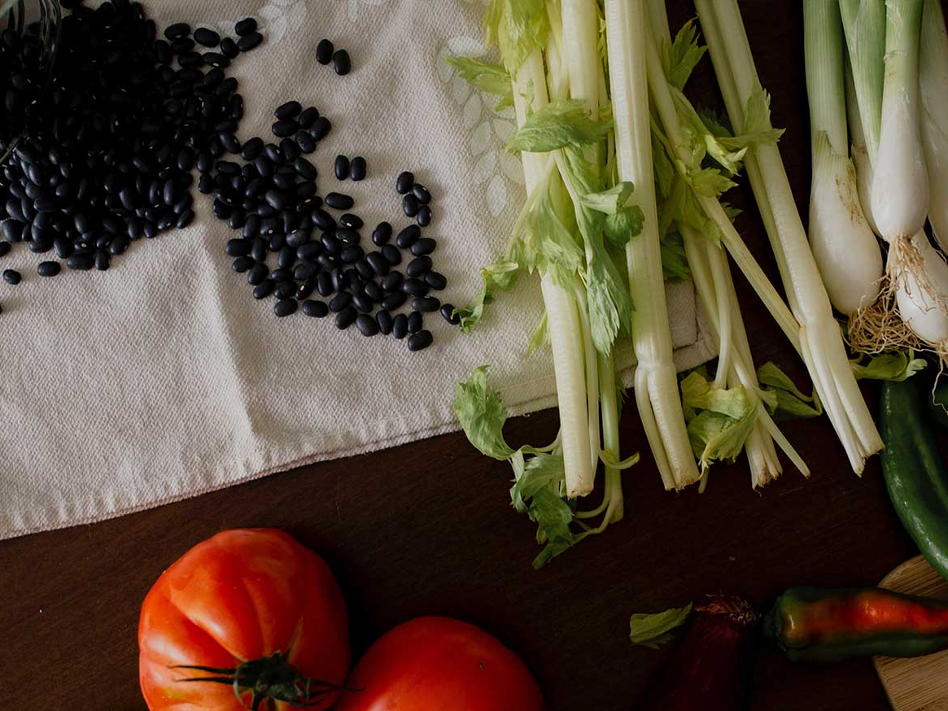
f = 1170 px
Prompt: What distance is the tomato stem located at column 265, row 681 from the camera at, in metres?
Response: 0.404 metres

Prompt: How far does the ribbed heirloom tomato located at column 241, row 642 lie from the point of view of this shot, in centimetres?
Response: 41.6 centimetres

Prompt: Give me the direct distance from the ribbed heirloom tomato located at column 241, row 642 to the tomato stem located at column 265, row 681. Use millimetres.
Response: 20 millimetres

